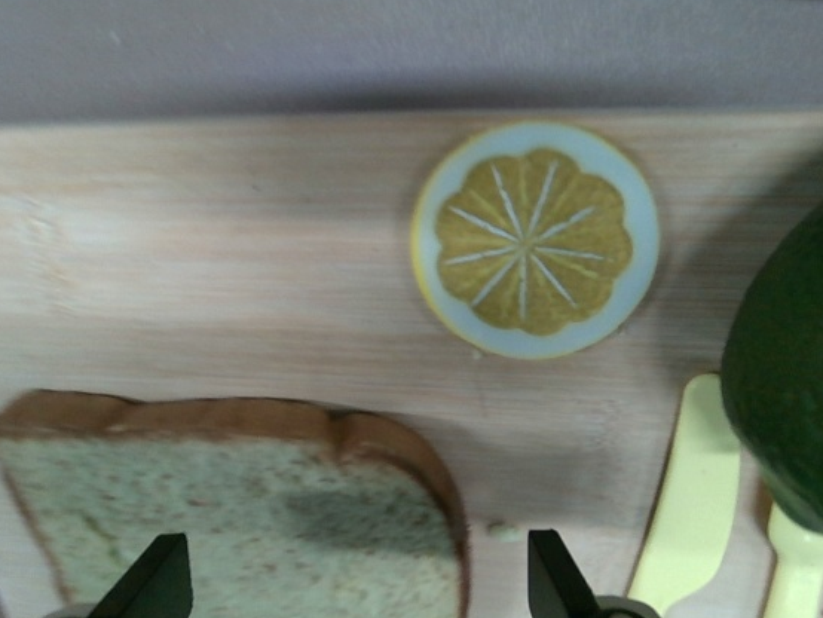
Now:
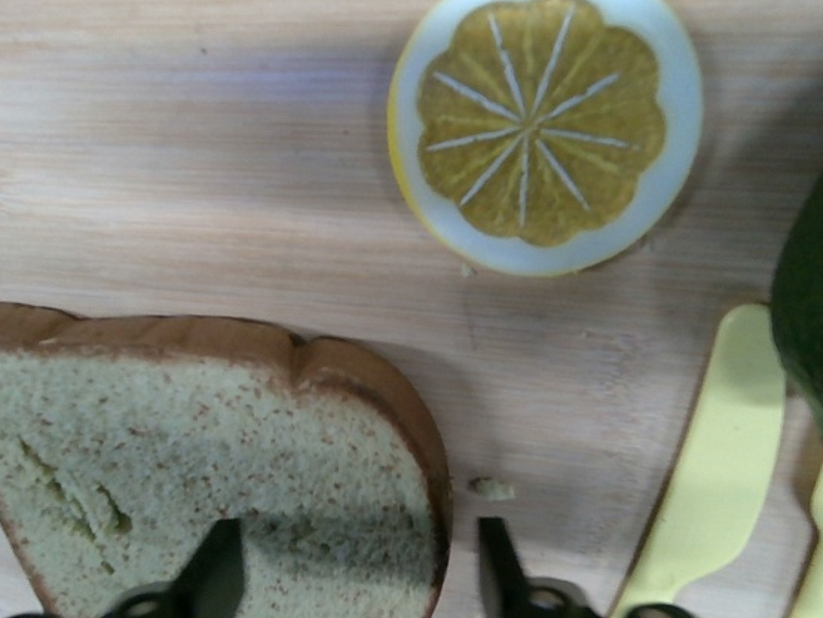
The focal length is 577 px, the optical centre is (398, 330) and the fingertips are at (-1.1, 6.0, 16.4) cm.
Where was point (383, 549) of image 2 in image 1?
[414, 592]
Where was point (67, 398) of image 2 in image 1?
[133, 477]
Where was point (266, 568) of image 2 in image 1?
[309, 615]
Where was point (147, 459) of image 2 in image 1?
[204, 526]
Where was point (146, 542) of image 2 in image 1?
[198, 599]
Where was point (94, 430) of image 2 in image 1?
[155, 502]
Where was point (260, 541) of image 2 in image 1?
[305, 591]
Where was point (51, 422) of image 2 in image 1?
[115, 497]
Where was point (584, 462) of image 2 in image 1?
[581, 505]
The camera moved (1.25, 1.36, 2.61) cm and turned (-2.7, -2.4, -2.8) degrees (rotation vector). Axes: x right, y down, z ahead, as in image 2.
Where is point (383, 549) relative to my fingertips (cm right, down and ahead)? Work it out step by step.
Match in image 1: (414, 592)
Lens distortion: small
Without the rotation = (414, 592) rotated by (2.7, 2.4, 2.8) degrees = (426, 561)
Disparity in x = 426 - 383 = 43 px
Pixels from centre = 426 - 398 = 28 px
Depth = (focal length × move right - pixels from centre × move ahead) / disparity = (577 × 1.25 - 28 × 2.61) / 43 = (721.25 - 73.08) / 43 = 648.17 / 43 = 15.1 cm
Right of the camera = (x - centre x) × depth / focal length = (383 - 398) × 15.1 / 577 = -0.4 cm
Down from the camera = (y - centre y) × depth / focal length = (549 - 330) × 15.1 / 577 = 5.7 cm
From the fingertips = (right, down, depth) - fingertips = (-0.4, 5.7, 15.1) - (-1.1, 6.0, 16.4) = (0.7, -0.3, -1.3) cm
Would closing now pinch that exact spot? yes
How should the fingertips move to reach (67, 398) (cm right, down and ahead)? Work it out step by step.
Match in image 1: (133, 477)
Lens distortion: small
Without the rotation = (133, 477) rotated by (2.7, 2.4, 2.8) degrees = (158, 434)
Disparity in x = 158 - 67 = 91 px
Pixels from centre = 158 - 398 = -240 px
Depth = (focal length × move right - pixels from centre × move ahead) / disparity = (577 × 1.25 - (-240) × 2.61) / 91 = (721.25 - (-626.4)) / 91 = 1347.65 / 91 = 14.8 cm
Right of the camera = (x - centre x) × depth / focal length = (67 - 398) × 14.8 / 577 = -8.5 cm
Down from the camera = (y - centre y) × depth / focal length = (398 - 330) × 14.8 / 577 = 1.7 cm
From the fingertips = (right, down, depth) - fingertips = (-8.5, 1.7, 14.8) - (-1.1, 6.0, 16.4) = (-7.4, -4.3, -1.6) cm
Would closing now pinch that exact spot? no
